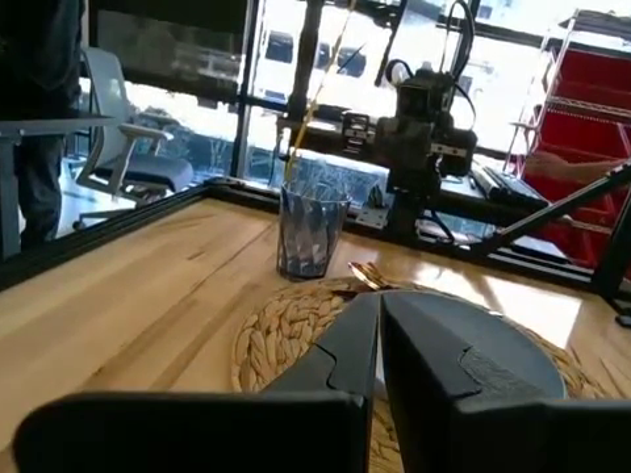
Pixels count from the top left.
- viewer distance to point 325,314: 43.9 centimetres
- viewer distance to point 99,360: 34.0 centimetres
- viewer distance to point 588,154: 196.8 centimetres
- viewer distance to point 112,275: 46.5 centimetres
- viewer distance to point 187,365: 35.0 centimetres
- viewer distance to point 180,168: 250.7 centimetres
